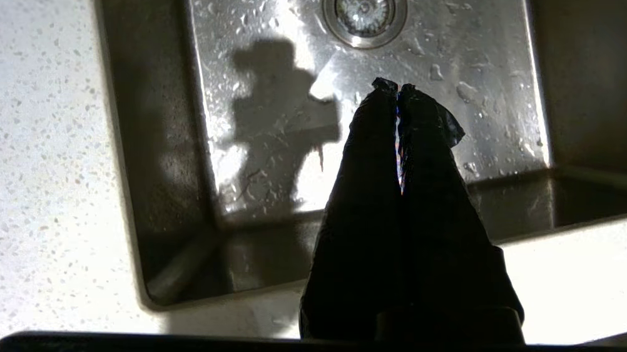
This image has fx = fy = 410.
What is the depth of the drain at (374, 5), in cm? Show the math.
Physical size ≈ 11.2 cm
Endpoints: (323, 5), (406, 5)
Size in pixels = 406 - 323 = 83 px
Depth = focal length * physical size / size in pixels = 410 * 11.2 / 83 = 55.3 cm
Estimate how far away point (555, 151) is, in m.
0.56
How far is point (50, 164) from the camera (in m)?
0.30
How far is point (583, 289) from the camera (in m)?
0.36
